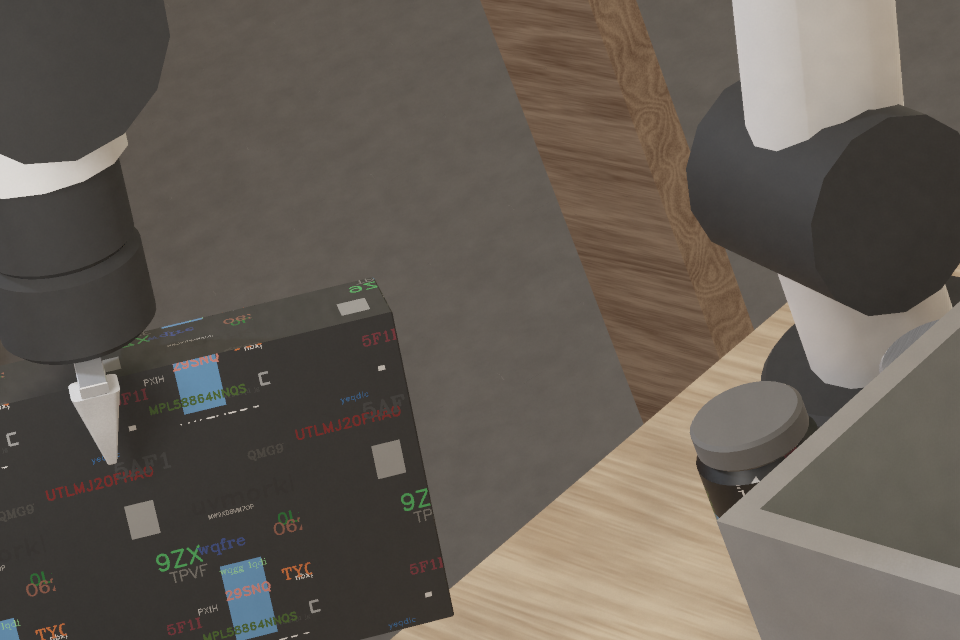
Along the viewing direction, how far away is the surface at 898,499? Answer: 132 centimetres.
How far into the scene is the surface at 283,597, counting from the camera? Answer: 150 centimetres.
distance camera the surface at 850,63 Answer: 158 centimetres.
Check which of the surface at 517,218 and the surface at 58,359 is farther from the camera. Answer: The surface at 517,218.
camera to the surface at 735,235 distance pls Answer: 165 centimetres.
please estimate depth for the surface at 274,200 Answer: 445 centimetres.
